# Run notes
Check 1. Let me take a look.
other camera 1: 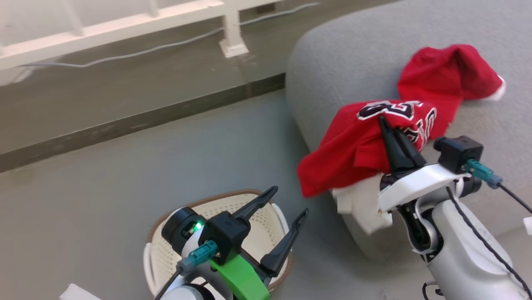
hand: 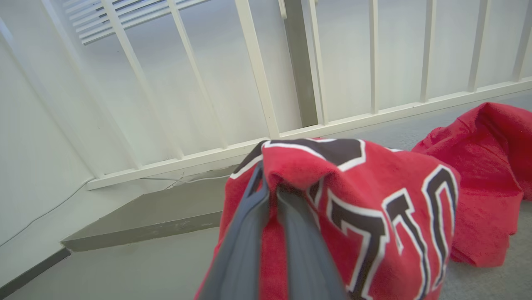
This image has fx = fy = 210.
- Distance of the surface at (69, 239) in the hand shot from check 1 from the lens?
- About 32.9 inches
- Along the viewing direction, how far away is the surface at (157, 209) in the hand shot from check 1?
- About 34.9 inches
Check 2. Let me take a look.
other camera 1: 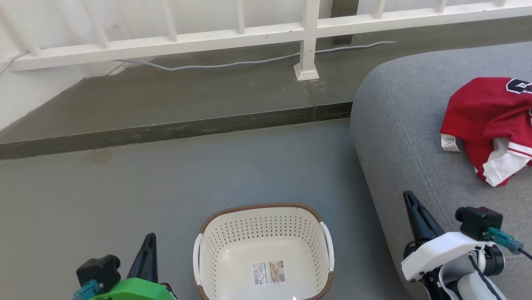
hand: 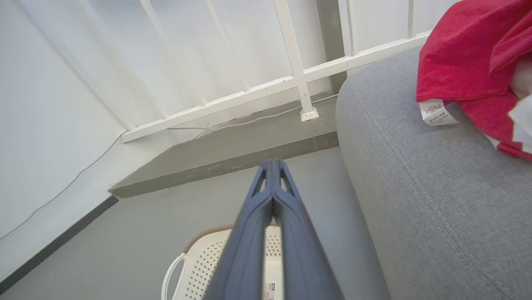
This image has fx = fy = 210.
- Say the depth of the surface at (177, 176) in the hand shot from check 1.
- About 42.5 inches
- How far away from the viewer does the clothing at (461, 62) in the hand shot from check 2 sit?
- About 8.4 inches
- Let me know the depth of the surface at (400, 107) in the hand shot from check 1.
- About 29.8 inches
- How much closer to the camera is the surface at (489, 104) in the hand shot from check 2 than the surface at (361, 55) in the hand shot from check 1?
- 26.7 inches
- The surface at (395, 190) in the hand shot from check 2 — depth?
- About 10.0 inches
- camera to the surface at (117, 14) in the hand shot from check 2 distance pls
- About 30.9 inches
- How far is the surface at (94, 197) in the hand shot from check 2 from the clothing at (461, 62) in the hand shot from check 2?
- About 51.0 inches
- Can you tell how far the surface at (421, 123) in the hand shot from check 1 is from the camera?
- About 17.1 inches
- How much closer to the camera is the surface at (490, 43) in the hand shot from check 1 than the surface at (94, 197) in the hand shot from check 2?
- 9.8 inches
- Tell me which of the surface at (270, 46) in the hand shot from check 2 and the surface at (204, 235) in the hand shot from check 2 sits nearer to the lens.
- The surface at (204, 235) in the hand shot from check 2
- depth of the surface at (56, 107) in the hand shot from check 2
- About 29.4 inches
